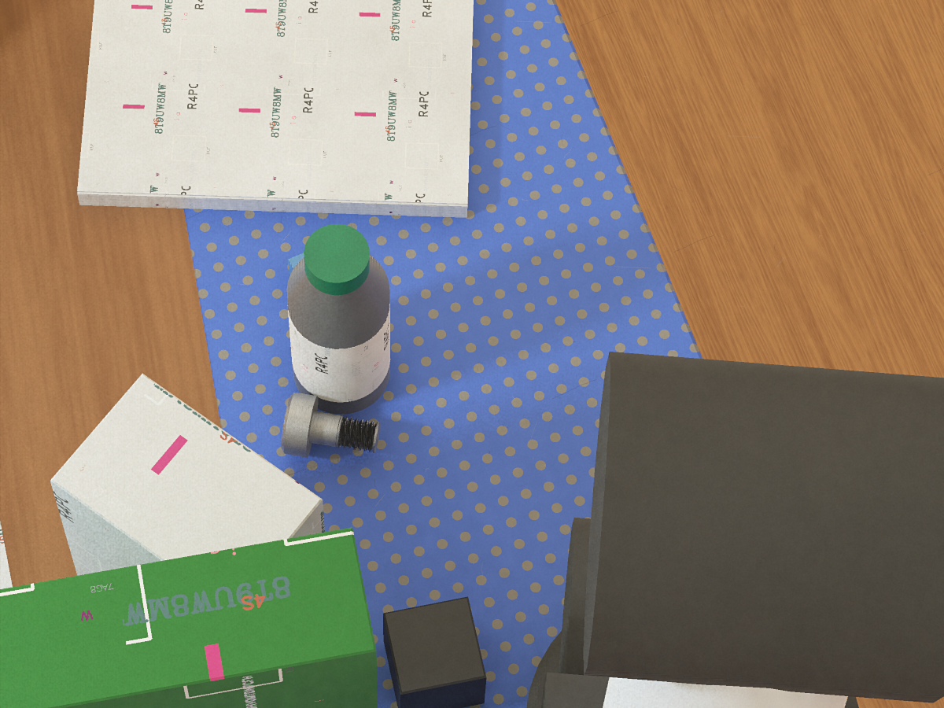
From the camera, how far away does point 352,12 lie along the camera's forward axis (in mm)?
1528

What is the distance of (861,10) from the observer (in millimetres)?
2253

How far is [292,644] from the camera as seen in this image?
3.571 ft

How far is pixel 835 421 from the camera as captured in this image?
954 millimetres

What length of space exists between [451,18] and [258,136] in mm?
121

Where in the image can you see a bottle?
(339,321)

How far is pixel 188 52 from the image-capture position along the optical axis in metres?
1.52

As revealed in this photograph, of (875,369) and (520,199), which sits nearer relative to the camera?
(520,199)

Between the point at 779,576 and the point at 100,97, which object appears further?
the point at 100,97

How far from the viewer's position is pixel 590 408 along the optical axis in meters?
1.45

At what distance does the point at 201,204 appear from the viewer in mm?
1489

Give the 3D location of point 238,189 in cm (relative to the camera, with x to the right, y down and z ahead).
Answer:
(-11.8, -8.3, 148.4)

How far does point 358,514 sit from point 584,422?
0.12 meters

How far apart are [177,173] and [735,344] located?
0.73m

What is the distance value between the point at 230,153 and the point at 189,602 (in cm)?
44.3

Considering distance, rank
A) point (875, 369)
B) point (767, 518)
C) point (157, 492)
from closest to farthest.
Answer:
point (767, 518) → point (157, 492) → point (875, 369)

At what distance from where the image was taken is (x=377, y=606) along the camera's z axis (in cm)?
140.8

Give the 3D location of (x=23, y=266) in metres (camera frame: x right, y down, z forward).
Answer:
(-0.225, -0.044, 1.478)
